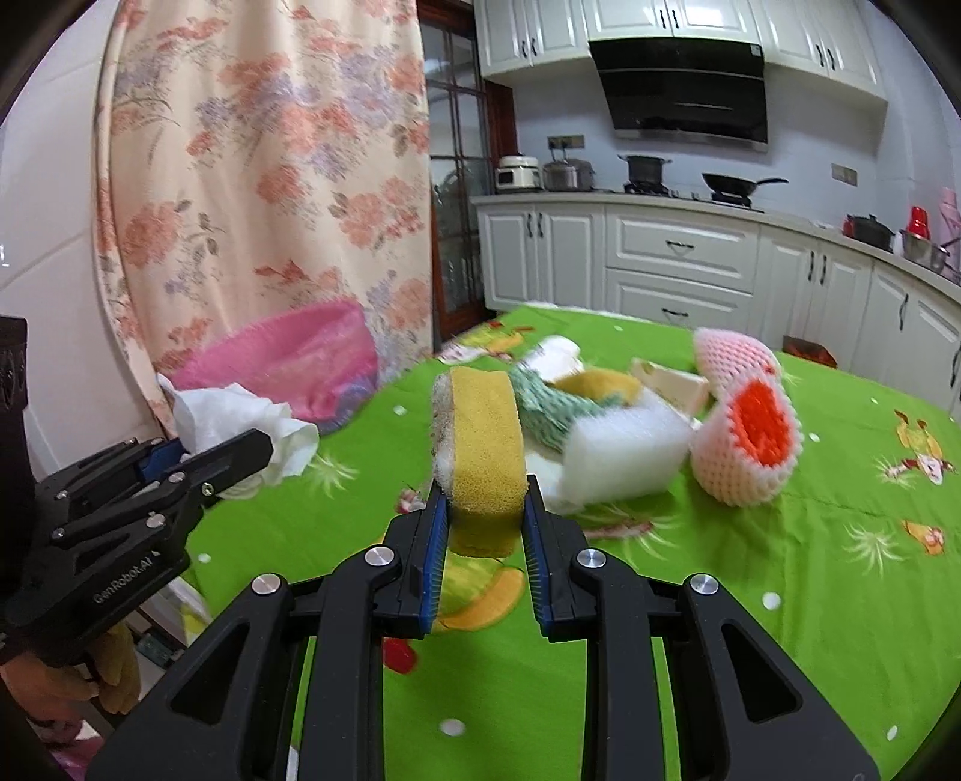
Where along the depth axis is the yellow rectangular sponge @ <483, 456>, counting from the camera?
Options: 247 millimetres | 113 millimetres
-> 113 millimetres
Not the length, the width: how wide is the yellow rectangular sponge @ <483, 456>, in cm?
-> 2.9 centimetres
